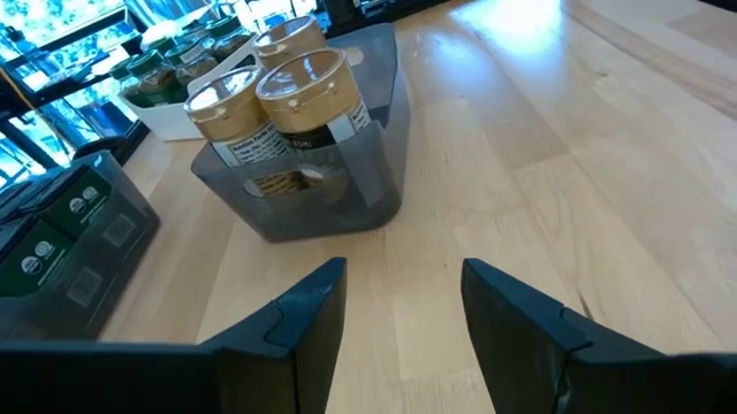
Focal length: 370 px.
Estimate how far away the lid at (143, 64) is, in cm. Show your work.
Actual span ≈ 4.1 cm
Edges: (130, 71), (160, 56)
Span in pixels = √((160 − 130)² + (71 − 56)²) = 34 px
Distance from the camera = focal length × actual span ÷ span in pixels = 370 × 4.1 ÷ 34 = 44.6 cm
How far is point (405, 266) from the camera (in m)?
0.237
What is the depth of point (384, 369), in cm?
19.4
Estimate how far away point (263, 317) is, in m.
0.068
